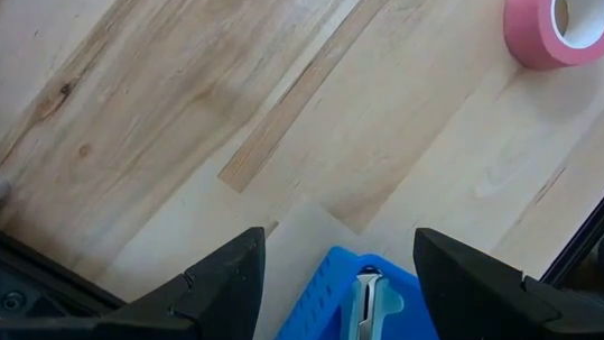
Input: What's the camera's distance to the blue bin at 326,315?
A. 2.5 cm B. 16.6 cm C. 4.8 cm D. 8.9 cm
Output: B. 16.6 cm
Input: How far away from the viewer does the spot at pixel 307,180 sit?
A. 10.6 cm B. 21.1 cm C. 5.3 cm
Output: B. 21.1 cm
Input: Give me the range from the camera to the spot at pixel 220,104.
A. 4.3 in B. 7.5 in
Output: B. 7.5 in
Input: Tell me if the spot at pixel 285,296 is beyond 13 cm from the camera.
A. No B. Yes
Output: B. Yes
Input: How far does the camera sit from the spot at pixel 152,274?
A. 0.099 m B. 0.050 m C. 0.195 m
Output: C. 0.195 m
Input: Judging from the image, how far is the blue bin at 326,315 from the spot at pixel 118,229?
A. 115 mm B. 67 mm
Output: A. 115 mm
